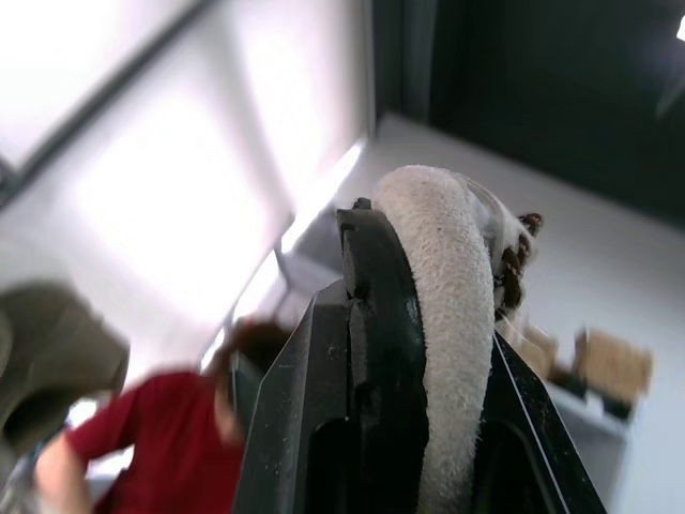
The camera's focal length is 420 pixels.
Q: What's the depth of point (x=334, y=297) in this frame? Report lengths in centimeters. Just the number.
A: 8.1
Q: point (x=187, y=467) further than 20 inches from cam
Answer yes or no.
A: Yes
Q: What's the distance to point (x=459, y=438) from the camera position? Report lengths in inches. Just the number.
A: 2.3
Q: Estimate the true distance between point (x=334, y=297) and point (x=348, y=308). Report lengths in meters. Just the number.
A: 0.007
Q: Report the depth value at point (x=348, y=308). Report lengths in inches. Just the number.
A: 3.0
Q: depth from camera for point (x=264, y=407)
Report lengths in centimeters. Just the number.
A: 6.1
